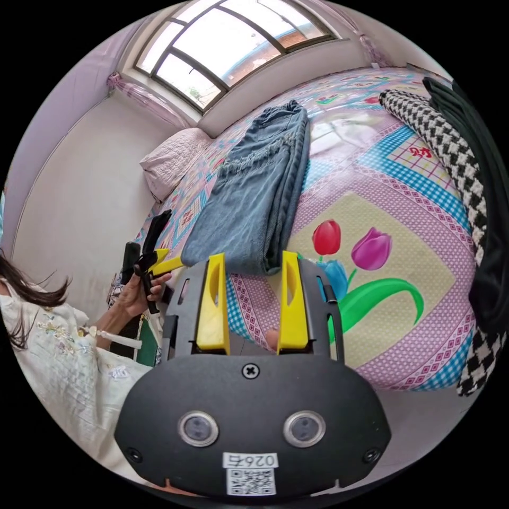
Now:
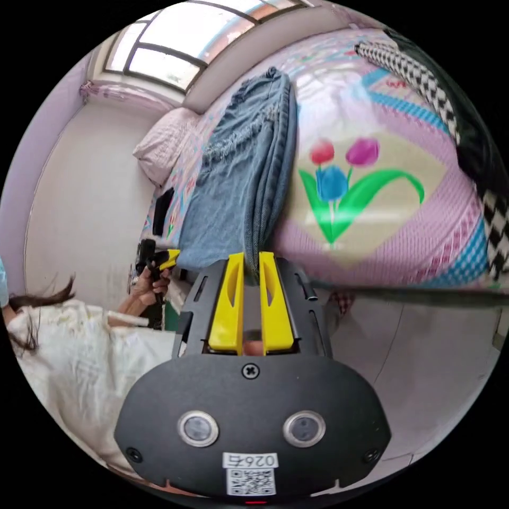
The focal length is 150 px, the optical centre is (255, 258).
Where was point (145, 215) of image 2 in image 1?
[139, 227]
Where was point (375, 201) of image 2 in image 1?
[369, 319]
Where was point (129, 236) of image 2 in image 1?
[120, 245]
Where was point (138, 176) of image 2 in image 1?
[140, 188]
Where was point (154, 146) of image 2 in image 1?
[161, 161]
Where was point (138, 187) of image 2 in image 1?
[138, 198]
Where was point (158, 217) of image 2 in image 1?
[151, 238]
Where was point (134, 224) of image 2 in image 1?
[127, 234]
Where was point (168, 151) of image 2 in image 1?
[174, 169]
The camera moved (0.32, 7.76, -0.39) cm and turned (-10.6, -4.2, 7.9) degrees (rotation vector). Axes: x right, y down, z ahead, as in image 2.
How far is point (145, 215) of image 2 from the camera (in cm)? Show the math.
Match in image 1: (139, 227)
Lens distortion: too large to triangulate
Estimated depth ≈ 171.2 cm
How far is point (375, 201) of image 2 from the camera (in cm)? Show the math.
Match in image 1: (369, 319)
Lens distortion: too large to triangulate
Estimated depth ≈ 11.3 cm
